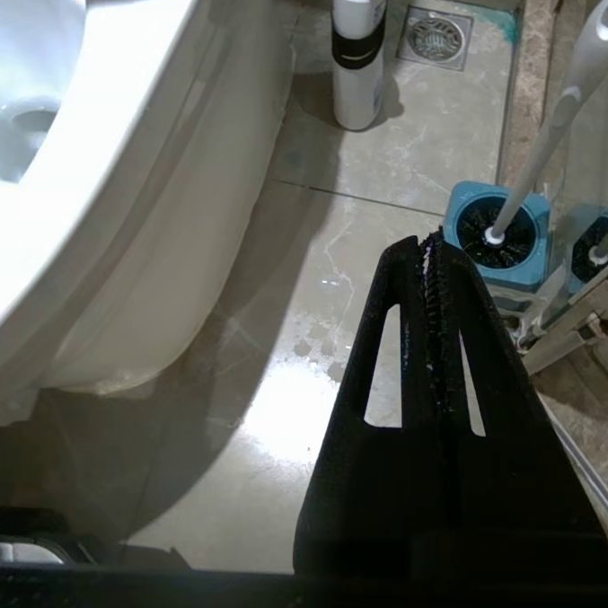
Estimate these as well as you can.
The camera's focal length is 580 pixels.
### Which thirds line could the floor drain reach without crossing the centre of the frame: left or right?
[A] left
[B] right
B

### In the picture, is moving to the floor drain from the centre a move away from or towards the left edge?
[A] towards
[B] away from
B

